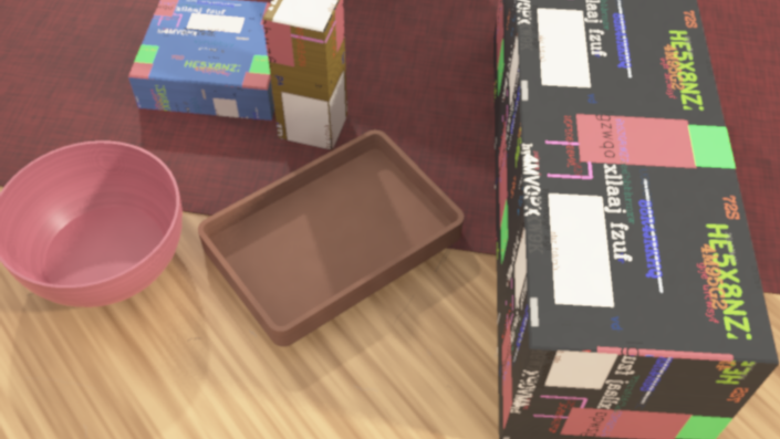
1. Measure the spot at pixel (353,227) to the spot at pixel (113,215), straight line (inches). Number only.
5
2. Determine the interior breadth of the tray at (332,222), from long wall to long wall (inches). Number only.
3
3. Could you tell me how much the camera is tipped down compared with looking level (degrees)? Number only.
53
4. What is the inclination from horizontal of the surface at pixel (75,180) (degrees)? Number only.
69
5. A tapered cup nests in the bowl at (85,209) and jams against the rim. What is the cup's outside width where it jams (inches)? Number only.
3
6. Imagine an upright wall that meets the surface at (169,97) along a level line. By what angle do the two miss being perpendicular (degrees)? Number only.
90
